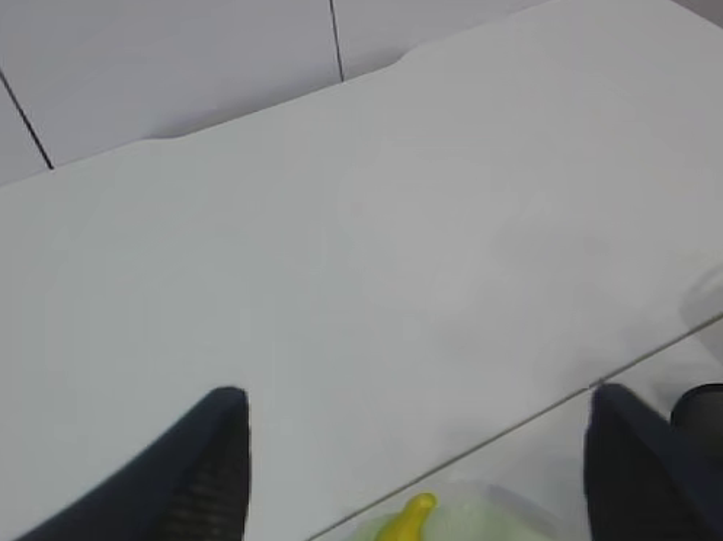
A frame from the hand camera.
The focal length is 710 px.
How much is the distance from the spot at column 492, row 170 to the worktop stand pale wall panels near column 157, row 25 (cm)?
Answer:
My estimate is 42.8 cm.
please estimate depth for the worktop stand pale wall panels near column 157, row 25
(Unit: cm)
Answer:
It's roughly 85.2 cm from the lens.
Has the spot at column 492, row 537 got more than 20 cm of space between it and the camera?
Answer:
yes
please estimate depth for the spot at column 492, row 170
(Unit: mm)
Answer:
Approximately 836 mm.
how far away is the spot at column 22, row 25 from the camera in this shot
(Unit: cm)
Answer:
79.2 cm.
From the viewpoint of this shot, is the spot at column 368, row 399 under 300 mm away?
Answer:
no
